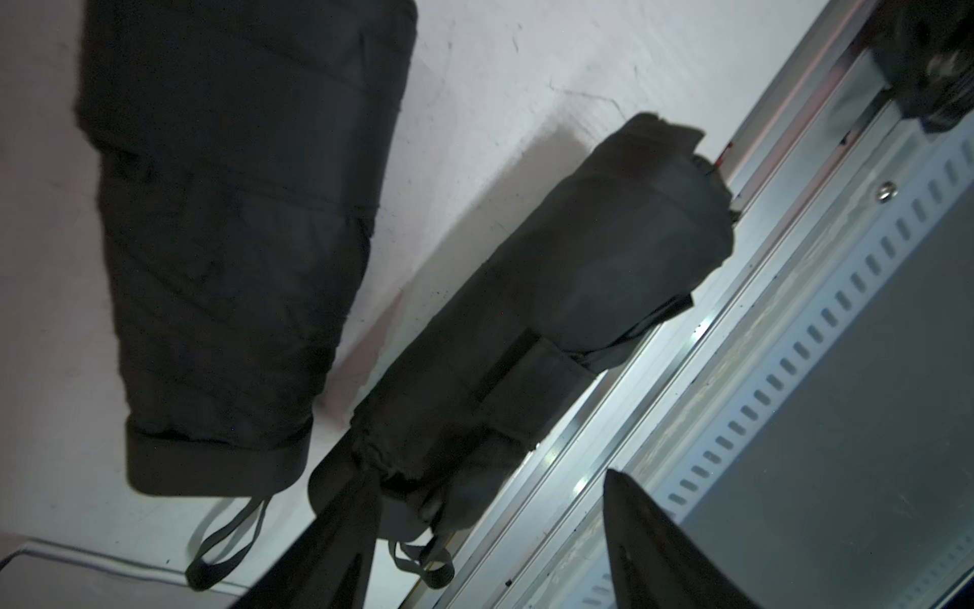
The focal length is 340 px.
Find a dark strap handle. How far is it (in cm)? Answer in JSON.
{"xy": [204, 574], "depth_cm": 14.6}
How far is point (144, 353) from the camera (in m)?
0.10
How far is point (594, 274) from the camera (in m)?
0.10
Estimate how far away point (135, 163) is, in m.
0.08
